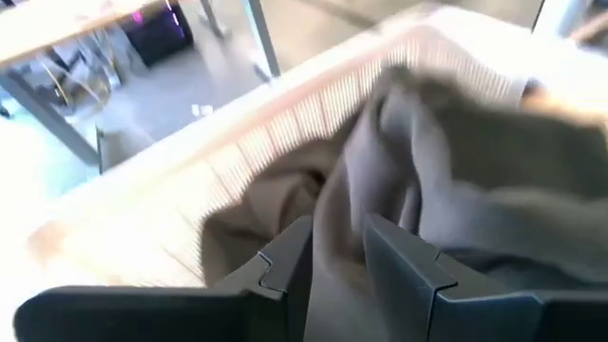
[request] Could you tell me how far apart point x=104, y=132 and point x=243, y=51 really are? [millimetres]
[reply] 1236mm
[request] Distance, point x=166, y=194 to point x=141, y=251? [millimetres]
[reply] 52mm
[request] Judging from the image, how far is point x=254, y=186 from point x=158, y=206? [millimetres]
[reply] 75mm
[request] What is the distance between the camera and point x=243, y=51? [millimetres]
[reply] 2561mm
